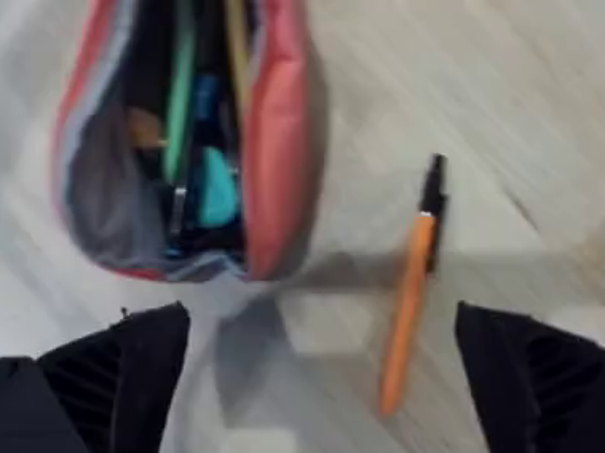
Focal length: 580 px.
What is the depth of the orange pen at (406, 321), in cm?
32.0
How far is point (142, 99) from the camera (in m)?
0.303
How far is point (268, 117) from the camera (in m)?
0.253
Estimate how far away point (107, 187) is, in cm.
26.1
